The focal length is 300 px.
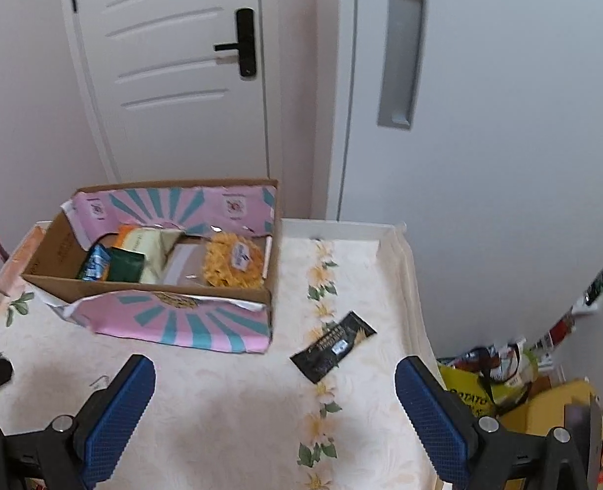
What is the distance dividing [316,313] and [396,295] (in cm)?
10.3

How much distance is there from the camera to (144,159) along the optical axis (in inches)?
48.03

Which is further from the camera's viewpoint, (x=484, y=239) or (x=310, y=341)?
(x=484, y=239)

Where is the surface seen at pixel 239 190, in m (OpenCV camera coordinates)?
(-0.076, -0.069, 0.367)

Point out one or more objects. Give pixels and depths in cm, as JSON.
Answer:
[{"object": "cream floral cloth", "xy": [253, 447], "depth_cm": 23.4}, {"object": "black snack bar", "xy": [333, 345], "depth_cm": 31.3}]

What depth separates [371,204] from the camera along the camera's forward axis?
435 mm

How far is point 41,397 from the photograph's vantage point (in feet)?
0.755

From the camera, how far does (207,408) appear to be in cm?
25.9

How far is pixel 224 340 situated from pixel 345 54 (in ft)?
1.132

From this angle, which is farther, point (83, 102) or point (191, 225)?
point (83, 102)

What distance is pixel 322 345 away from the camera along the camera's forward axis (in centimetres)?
31.3

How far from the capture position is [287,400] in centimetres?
27.3

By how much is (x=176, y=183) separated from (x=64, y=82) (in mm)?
1099

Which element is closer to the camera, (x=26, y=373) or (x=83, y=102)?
(x=26, y=373)

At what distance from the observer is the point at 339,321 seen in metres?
0.347

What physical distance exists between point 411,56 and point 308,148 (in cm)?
94.0

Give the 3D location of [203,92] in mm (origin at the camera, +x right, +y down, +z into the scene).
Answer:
(-362, -602, 1025)

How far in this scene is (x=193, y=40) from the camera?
877 millimetres
